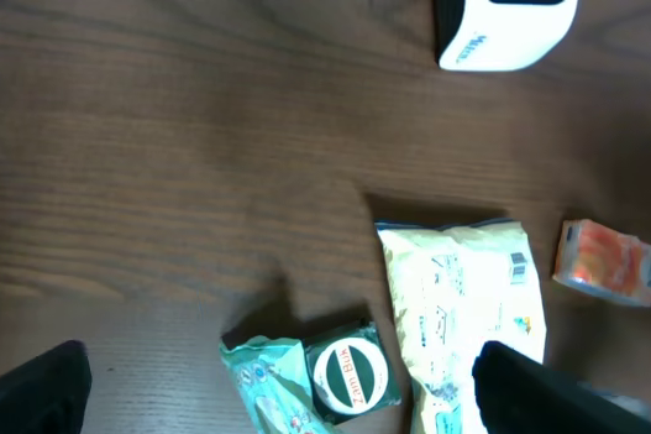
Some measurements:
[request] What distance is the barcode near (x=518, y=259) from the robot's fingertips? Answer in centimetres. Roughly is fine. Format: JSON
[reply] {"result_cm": 27}
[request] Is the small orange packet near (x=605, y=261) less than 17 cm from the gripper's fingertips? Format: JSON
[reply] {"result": false}
